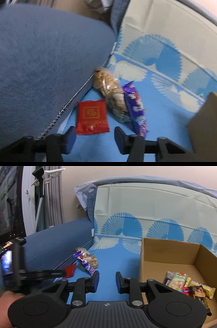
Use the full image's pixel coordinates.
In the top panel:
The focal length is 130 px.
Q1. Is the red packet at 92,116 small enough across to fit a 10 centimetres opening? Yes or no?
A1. Yes.

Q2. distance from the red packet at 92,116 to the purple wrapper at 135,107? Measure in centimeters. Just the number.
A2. 7.6

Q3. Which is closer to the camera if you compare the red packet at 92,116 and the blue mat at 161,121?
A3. red packet

